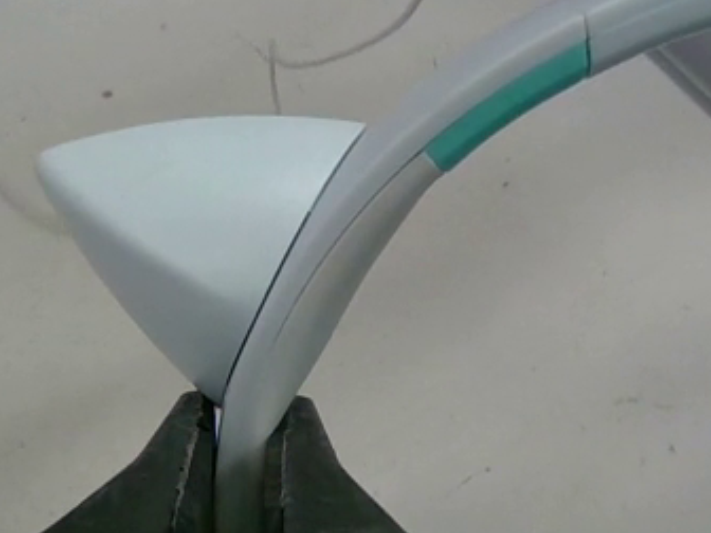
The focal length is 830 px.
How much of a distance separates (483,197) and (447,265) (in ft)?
0.208

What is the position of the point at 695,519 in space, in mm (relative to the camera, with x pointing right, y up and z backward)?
(189, -142, -471)

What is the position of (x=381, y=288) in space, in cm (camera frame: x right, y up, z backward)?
(1.5, -1.4, -50.2)

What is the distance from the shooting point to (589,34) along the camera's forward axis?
4.29 inches

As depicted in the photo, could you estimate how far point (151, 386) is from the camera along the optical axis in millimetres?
435

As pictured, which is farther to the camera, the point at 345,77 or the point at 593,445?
the point at 345,77

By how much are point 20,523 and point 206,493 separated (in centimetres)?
32.7

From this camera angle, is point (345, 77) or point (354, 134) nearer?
point (354, 134)

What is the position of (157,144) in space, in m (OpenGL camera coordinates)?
(-0.032, 0.019, -0.132)

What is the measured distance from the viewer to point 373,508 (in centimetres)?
9.3

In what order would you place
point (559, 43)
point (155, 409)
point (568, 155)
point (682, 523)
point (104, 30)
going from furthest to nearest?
1. point (568, 155)
2. point (104, 30)
3. point (682, 523)
4. point (155, 409)
5. point (559, 43)

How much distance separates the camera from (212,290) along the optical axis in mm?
121

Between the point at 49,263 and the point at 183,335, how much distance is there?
36.3 centimetres

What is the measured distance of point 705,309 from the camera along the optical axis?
55.4 centimetres

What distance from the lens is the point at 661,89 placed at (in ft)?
2.167

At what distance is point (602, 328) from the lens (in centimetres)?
52.6

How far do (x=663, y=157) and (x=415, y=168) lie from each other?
55.3 cm

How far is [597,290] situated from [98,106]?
338 mm

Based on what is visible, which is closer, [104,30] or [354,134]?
[354,134]

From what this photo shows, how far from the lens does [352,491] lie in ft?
0.323

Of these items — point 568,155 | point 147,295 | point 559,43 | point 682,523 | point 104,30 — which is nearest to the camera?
point 559,43

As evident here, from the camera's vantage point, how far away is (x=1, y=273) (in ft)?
1.468

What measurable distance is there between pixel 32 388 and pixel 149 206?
33.0 centimetres
